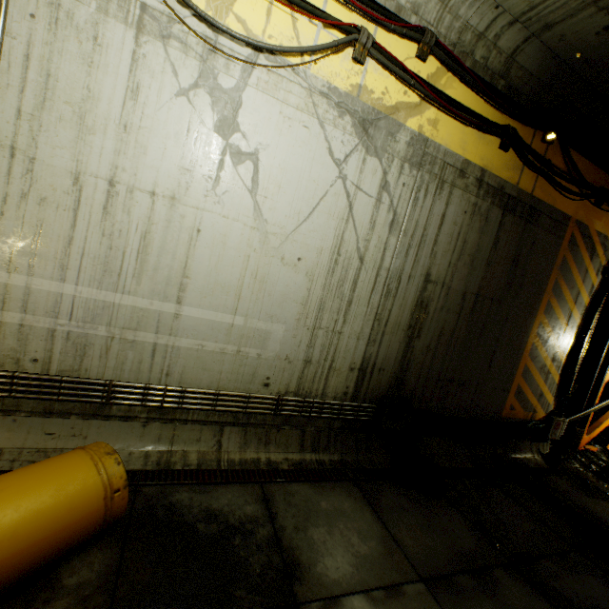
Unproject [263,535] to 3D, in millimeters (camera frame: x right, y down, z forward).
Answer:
(-453, 2527, 3334)

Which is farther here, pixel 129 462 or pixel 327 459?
pixel 327 459

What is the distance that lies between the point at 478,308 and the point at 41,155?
22.3 feet

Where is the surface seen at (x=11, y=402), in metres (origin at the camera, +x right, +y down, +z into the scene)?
(-3.37, 1.13, 3.51)

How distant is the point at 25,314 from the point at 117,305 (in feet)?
2.95

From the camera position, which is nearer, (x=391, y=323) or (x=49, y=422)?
(x=49, y=422)

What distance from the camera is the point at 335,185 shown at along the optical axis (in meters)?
4.35

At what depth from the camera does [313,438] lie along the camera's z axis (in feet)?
16.5

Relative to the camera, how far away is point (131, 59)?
3283 millimetres

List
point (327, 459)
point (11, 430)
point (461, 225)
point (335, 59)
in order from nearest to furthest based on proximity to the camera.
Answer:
point (11, 430) < point (335, 59) < point (327, 459) < point (461, 225)

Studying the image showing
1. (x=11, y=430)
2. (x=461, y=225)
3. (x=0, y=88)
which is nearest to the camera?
(x=0, y=88)

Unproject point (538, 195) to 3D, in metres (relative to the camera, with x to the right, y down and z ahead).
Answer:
(4.43, -2.07, 5.78)

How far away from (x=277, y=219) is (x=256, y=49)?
1.98 meters

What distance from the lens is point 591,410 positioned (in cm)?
786

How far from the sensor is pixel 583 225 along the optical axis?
6406 millimetres

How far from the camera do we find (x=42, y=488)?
234 cm

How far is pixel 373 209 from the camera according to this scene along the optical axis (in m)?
4.63

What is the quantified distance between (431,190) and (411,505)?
15.9ft

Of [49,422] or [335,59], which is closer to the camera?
[49,422]

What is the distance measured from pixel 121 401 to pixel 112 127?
3237mm

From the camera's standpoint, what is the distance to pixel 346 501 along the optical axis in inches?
165

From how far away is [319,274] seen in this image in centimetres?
453

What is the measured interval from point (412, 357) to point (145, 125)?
204 inches
